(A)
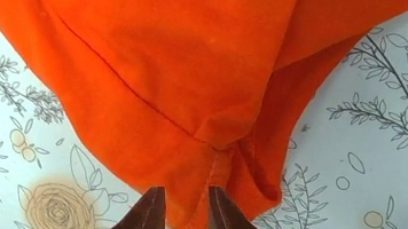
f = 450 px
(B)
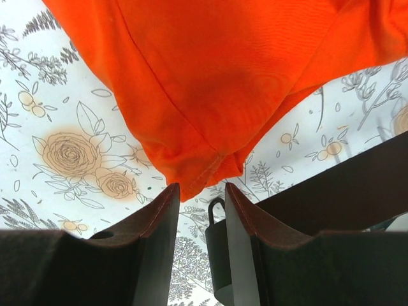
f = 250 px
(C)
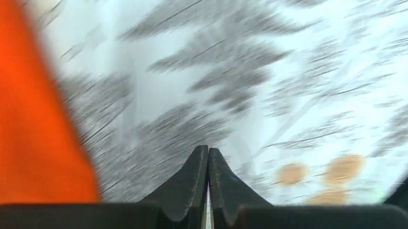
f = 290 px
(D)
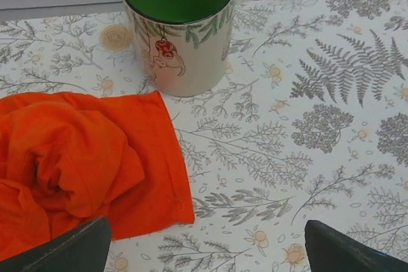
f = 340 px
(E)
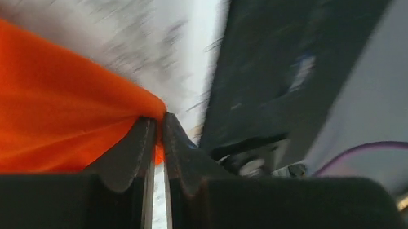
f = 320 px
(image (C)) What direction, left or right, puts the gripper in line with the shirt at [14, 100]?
left
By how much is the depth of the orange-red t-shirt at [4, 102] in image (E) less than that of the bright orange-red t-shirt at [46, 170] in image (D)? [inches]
6.6 inches
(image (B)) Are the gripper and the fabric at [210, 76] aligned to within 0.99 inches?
no
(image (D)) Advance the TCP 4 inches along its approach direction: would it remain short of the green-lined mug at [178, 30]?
yes
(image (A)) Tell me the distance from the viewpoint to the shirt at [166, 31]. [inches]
7.0 inches
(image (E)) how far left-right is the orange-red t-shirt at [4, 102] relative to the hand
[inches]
left 2.5 inches
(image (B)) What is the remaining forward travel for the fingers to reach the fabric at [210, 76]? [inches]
2.1 inches
